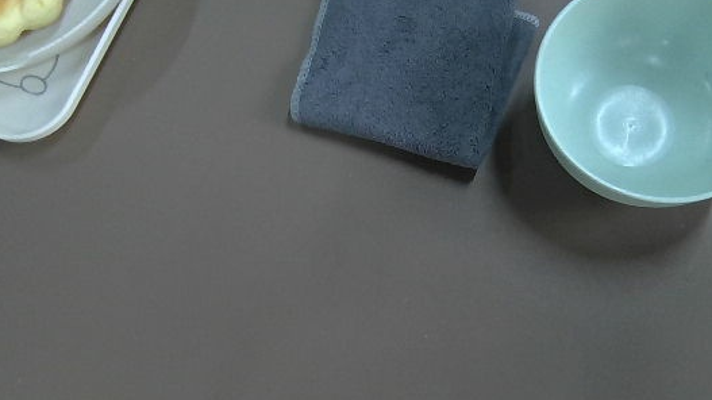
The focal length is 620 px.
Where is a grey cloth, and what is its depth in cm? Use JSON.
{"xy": [407, 61], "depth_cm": 38.8}
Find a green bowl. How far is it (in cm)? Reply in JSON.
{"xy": [659, 89], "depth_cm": 37.4}
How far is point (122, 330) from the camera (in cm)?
36.3
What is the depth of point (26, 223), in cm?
37.8
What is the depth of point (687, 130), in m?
0.368
